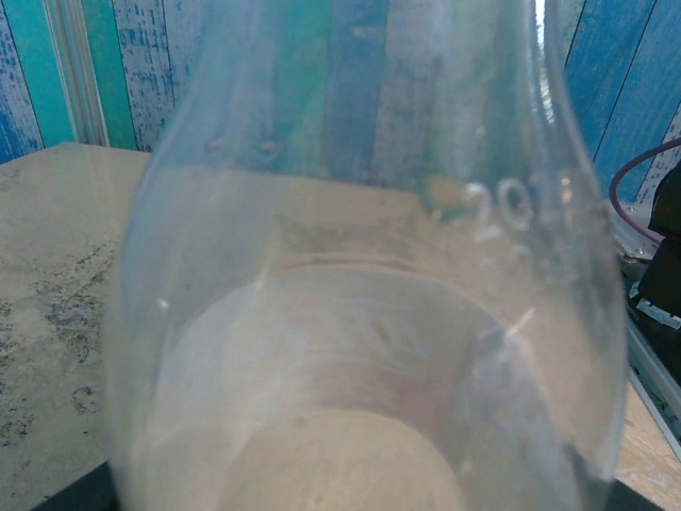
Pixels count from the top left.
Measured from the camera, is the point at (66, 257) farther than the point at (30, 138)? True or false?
false

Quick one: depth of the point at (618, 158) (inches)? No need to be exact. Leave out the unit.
24

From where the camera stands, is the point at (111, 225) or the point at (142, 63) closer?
point at (111, 225)

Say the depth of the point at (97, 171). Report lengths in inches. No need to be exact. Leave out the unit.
22

